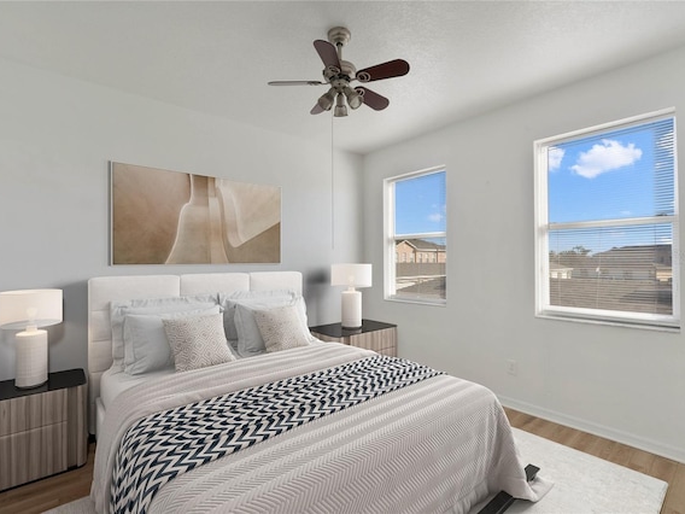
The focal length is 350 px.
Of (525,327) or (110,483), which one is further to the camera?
(525,327)

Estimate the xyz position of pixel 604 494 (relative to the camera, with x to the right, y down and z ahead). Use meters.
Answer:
(1.51, 1.37, 2.09)

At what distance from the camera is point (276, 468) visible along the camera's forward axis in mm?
1255

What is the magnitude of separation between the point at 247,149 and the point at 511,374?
336 cm

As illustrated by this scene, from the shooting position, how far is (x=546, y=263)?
126 inches

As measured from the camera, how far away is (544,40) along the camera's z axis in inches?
90.2

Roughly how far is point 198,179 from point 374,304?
2607 millimetres

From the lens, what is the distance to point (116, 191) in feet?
9.10

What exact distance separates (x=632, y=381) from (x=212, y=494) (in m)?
2.96

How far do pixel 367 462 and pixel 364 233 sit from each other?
3546mm

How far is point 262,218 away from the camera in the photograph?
12.0ft

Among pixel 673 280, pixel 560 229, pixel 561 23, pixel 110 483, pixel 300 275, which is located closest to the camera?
pixel 110 483

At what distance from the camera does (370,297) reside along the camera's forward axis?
4653 millimetres

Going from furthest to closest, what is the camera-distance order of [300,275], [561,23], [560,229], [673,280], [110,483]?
[300,275] > [560,229] > [673,280] > [561,23] > [110,483]

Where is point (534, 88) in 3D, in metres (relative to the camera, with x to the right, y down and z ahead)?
(1.59, -1.39, 2.97)

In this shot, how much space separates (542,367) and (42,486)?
12.1 feet

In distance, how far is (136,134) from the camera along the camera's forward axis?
2.89 meters

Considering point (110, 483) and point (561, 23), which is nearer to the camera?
point (110, 483)

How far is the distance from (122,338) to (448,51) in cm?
302

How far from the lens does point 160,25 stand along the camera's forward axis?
6.77 ft

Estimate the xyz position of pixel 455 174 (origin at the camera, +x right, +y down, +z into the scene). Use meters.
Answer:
(1.18, -0.87, 3.74)

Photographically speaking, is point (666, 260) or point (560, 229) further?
point (560, 229)

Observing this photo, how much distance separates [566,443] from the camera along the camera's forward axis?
2.67 metres
